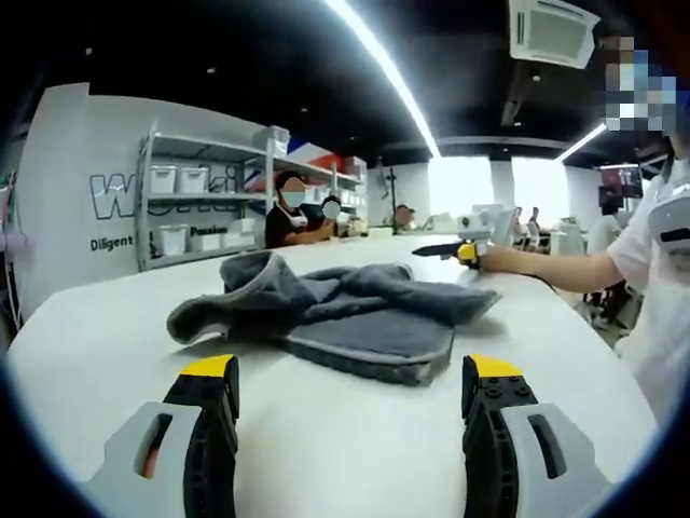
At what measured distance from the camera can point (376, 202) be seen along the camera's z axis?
19.486ft

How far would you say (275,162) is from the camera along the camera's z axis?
112.08 inches

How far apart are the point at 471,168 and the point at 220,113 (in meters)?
5.611

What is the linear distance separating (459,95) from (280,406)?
13.942ft

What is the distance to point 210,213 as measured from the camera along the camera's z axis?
2.499m

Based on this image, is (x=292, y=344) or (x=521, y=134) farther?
(x=521, y=134)

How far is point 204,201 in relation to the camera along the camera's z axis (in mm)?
2344

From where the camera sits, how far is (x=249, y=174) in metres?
2.990

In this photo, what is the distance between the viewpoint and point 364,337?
0.589 ft

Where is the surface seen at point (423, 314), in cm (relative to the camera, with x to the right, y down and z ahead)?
(7.3, 5.5, 21.5)

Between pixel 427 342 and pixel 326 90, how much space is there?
3.500 m

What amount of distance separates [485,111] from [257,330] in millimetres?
4872

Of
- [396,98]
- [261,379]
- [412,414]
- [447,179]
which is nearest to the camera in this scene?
[412,414]

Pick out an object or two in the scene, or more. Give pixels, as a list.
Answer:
- person (658,255)

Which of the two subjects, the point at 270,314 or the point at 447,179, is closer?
the point at 270,314

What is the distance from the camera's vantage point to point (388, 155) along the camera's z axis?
18.868ft

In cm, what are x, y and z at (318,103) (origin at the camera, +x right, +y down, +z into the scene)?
(-47.7, -241.9, 293.9)

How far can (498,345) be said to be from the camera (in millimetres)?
173
